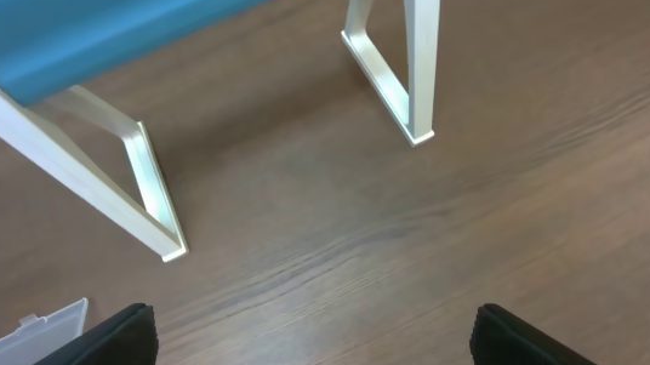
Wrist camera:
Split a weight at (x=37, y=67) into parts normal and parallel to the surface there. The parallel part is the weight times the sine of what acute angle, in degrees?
73°
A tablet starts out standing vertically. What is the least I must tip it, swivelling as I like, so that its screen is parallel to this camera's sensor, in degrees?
69°
